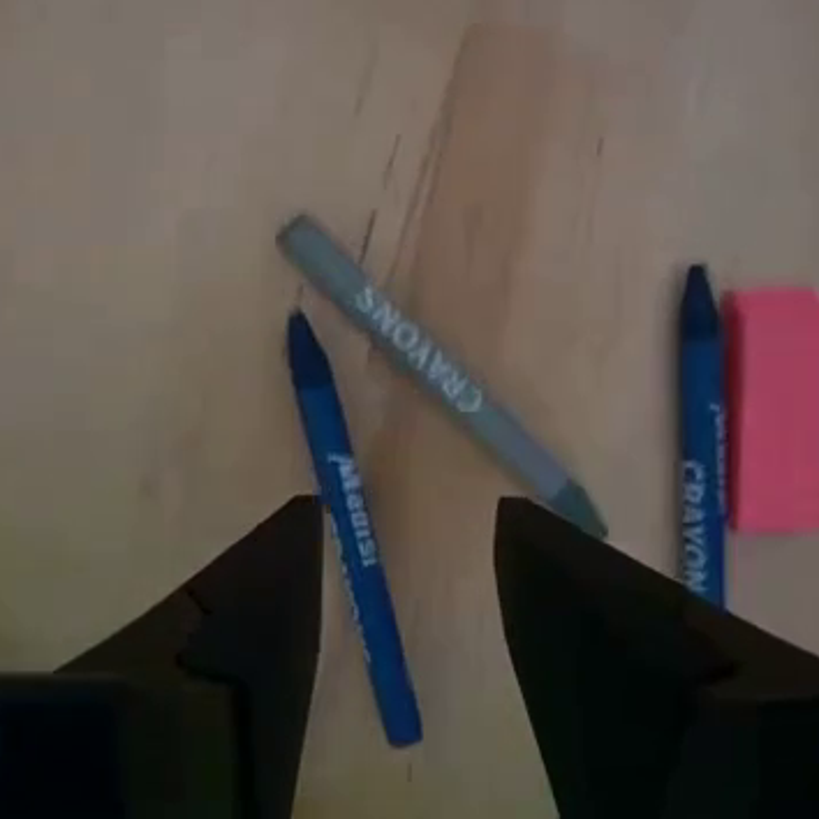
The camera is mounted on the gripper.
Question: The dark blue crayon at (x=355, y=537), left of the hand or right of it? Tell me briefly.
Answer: Looks like left.

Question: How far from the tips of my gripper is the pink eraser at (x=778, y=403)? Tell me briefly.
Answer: Estimated at 91 millimetres.

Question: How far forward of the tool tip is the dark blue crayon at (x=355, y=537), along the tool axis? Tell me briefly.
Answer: About 32 millimetres.

